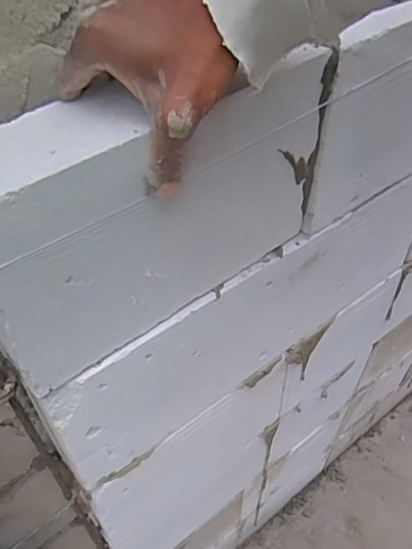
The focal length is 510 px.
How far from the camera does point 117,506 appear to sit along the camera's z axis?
2.101 feet

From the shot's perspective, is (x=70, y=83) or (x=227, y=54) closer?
(x=227, y=54)

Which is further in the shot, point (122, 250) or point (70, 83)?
point (122, 250)

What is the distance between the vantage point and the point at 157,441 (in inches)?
24.58

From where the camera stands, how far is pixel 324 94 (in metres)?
0.478

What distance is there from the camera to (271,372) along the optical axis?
2.413 ft

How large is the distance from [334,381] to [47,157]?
2.519 feet

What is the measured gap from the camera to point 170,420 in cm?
61.5

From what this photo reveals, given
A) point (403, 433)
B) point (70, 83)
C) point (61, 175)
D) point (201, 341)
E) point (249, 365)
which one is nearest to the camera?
point (61, 175)

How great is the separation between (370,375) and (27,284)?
3.089 ft

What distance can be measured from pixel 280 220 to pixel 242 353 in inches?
7.14

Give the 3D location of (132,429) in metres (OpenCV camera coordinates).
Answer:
(-0.085, 0.179, 0.572)

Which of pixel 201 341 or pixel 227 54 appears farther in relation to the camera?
pixel 201 341

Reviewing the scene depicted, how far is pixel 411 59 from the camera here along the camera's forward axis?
527mm

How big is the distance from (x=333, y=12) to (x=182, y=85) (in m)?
0.104

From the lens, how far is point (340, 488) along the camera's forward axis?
141.4 centimetres

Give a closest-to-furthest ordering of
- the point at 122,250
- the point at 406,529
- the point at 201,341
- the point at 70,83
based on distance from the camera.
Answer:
1. the point at 70,83
2. the point at 122,250
3. the point at 201,341
4. the point at 406,529

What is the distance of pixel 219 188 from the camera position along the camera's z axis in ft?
1.487

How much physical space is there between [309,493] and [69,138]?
4.337ft

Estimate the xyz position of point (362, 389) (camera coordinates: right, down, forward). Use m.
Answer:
(0.355, 0.262, 1.138)

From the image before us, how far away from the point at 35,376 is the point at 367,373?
878 millimetres

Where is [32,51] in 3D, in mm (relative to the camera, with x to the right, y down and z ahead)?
(-123, -155, 391)

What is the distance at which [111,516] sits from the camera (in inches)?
25.49
